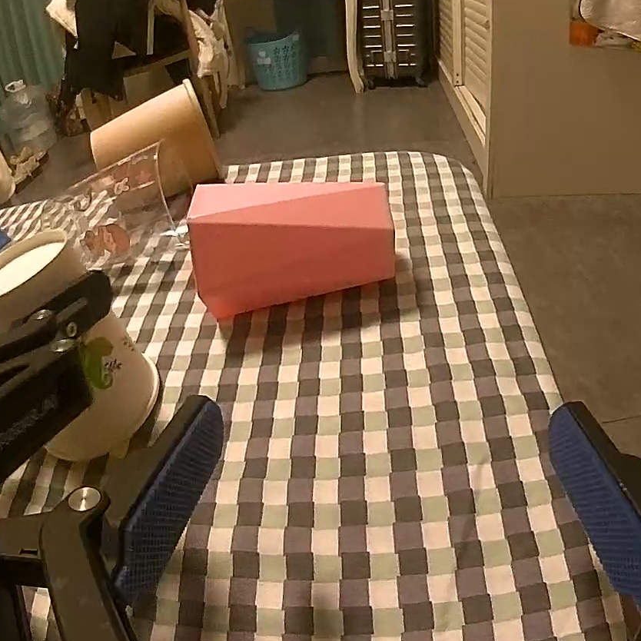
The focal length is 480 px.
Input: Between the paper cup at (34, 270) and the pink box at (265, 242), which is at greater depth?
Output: The pink box.
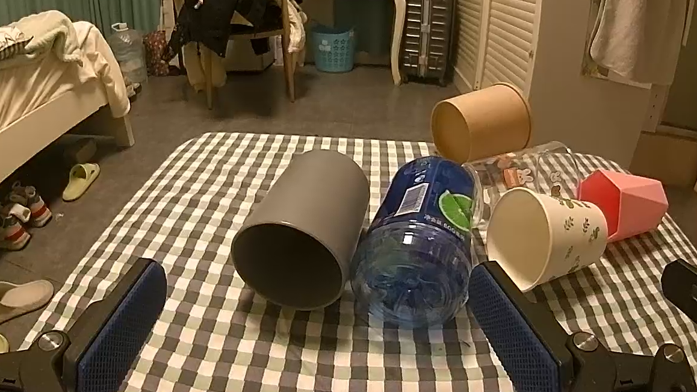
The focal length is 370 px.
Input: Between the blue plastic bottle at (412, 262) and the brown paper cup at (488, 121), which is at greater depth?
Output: The brown paper cup.
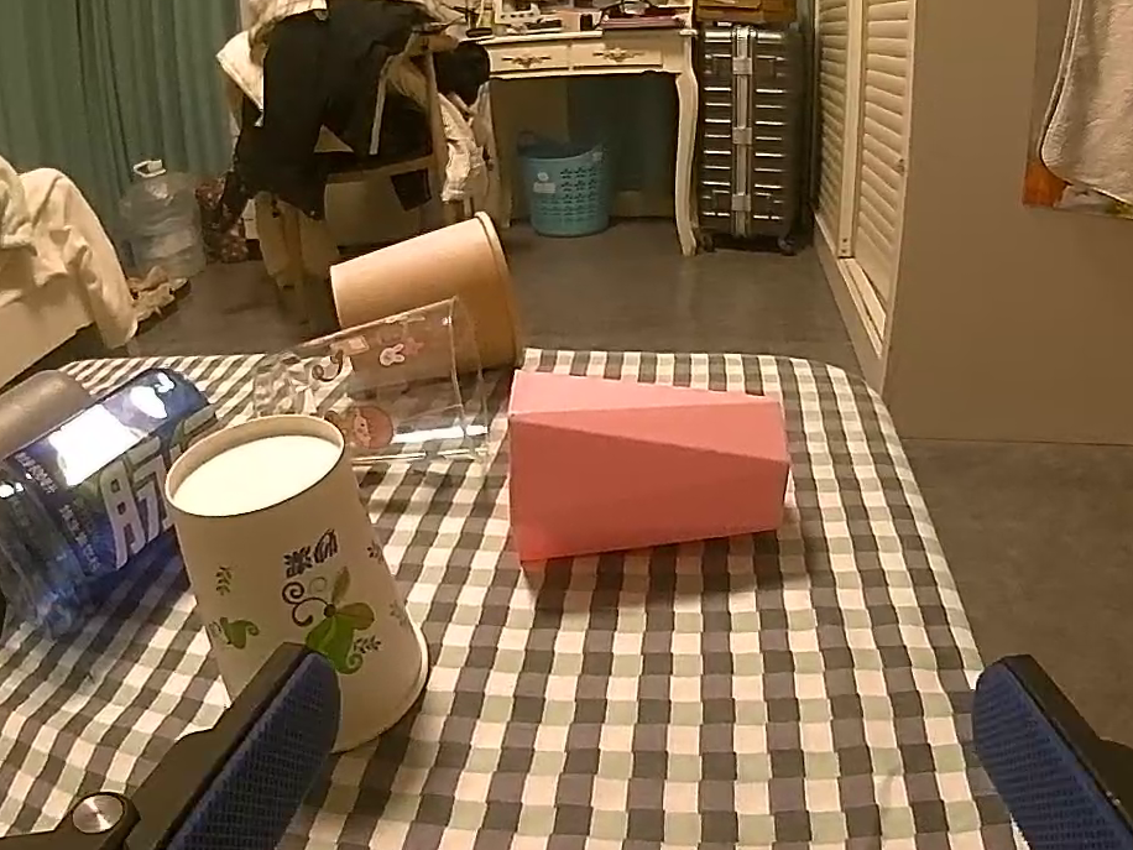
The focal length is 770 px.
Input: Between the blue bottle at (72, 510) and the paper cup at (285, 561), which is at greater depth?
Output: The blue bottle.
